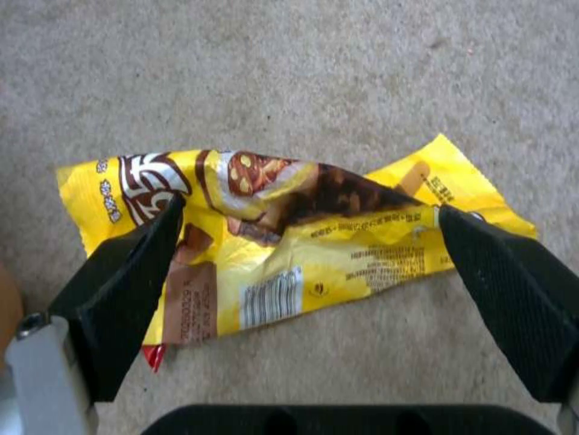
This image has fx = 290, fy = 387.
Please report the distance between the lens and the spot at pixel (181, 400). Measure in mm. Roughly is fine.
145mm
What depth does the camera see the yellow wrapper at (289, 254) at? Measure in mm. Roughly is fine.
141mm
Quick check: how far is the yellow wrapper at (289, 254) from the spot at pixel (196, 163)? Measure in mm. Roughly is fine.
53mm
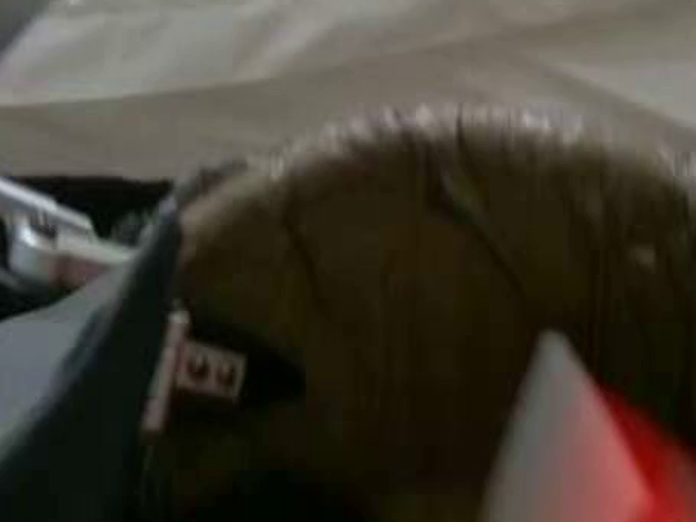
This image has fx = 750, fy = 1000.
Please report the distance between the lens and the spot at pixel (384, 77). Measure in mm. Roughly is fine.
507mm
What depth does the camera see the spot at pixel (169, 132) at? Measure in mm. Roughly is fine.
519mm
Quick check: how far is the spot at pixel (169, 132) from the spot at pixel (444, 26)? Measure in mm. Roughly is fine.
192mm
